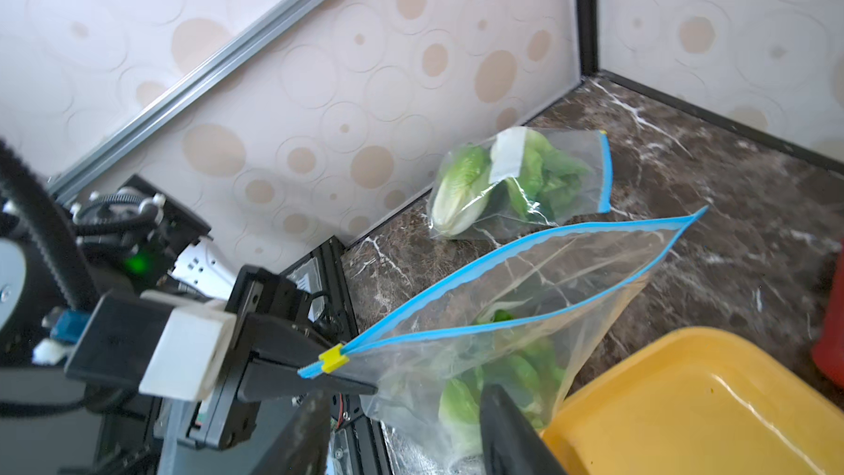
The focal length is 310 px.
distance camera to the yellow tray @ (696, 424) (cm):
33.9
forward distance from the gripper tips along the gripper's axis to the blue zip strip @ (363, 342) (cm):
6.6
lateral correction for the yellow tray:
right
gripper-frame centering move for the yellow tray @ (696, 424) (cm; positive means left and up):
-31.5, -24.4
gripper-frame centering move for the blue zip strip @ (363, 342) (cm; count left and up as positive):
2.3, -4.5
